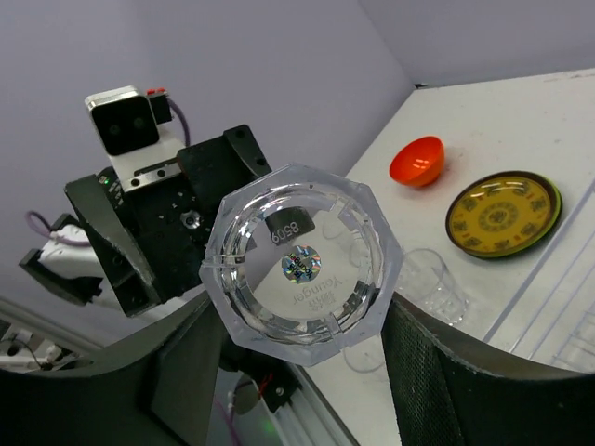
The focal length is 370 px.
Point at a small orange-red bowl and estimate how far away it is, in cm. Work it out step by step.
Location: (416, 166)
Opposite edges: (391, 177), (444, 151)
Size in pixels = sqrt((444 - 391)^2 + (177 - 151)^2) = 59 px
Actual size: about 10.9 cm
Depth = focal length * actual size / size in pixels = 370 * 10.9 / 59 = 68.4 cm
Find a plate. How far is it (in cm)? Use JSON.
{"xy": [505, 213], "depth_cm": 52.9}
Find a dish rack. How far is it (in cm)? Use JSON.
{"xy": [546, 324], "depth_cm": 41.7}
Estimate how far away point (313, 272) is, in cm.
12.0
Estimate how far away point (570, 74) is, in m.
0.624
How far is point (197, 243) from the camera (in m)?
0.269
